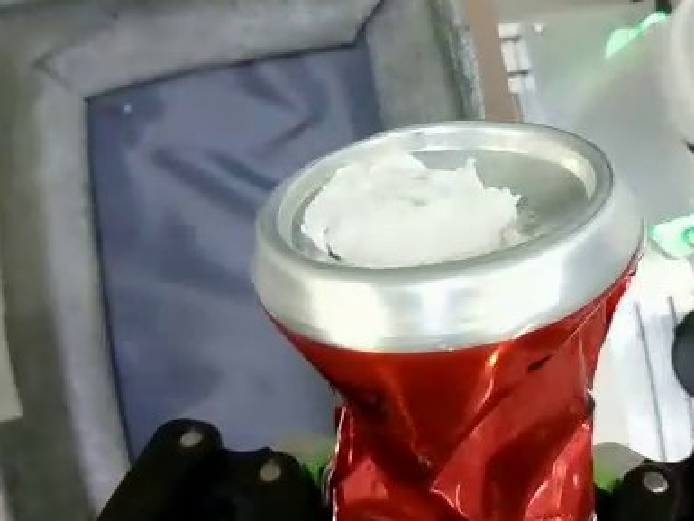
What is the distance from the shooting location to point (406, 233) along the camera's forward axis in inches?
4.07

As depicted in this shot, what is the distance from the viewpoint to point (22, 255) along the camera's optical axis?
0.962 ft

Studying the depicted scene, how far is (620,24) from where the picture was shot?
1.520 feet

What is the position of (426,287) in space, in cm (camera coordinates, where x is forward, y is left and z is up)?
(8.3, -1.0, -0.3)

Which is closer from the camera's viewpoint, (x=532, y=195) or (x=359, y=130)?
(x=532, y=195)

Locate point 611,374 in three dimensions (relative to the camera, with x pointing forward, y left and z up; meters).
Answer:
(0.458, -0.197, -0.087)

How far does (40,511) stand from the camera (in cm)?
25.4

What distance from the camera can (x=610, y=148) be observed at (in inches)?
16.51

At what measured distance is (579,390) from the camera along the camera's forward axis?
0.10 m

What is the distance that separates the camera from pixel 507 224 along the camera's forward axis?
0.337 feet

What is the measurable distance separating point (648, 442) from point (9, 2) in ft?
1.67

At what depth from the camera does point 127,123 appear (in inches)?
13.25

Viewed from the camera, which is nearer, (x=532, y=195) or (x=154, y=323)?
(x=532, y=195)

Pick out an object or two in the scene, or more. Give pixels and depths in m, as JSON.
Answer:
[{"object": "red can", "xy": [451, 336], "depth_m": 0.084}]

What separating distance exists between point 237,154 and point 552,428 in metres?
0.27

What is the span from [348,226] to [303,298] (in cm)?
2.0

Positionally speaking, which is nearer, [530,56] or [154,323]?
[154,323]

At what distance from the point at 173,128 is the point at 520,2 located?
1.09m
